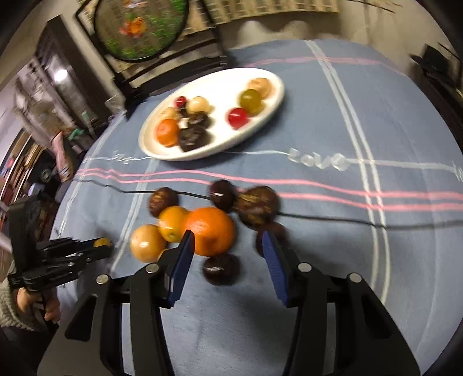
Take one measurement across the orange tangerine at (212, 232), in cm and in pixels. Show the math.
Real span ≈ 4.4 cm
Opposite edges: (201, 208), (222, 253)
Span in pixels = √((222 − 201)² + (253 − 208)²) = 50 px
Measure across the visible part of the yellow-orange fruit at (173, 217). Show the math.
Real span ≈ 3.7 cm
Opposite edges: (165, 240), (178, 205)
Span in pixels = √((178 − 165)² + (240 − 205)²) = 37 px
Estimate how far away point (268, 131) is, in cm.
22.3
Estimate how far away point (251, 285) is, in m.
0.14
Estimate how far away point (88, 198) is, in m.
0.31
